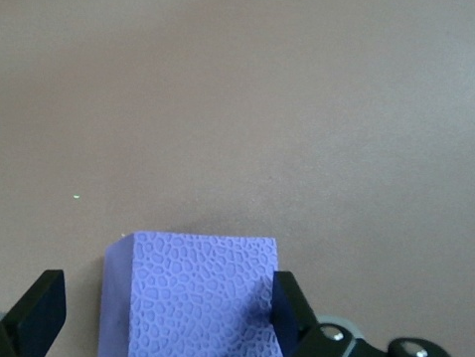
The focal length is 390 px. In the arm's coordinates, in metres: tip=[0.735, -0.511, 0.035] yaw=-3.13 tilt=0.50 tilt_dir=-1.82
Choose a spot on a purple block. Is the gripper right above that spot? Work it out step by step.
Purple block: at (185, 302)
Spot straight below the gripper: (167, 296)
Error right in the image ≈ 0.005 m
Error up in the image ≈ -0.003 m
Image right, in the arm's axes = (cos(yaw), sin(yaw)) = (cos(-3.13), sin(-3.13)) = (-1.000, -0.012)
Image up, in the arm's axes = (-sin(yaw), cos(yaw)) = (0.012, -1.000)
Move = error right × image right + error up × image up = 0.005 × (-1.000, -0.012) + (-0.003) × (0.012, -1.000) = (-0.005, 0.003) m
Goal = tip + move = (0.735, -0.511) + (-0.005, 0.003) = (0.730, -0.508) m
Length of the move = √((-0.005)² + 0.003²) = 0.006 m
Lined up (within 0.02 m)? 0.006 < 0.02, so yes
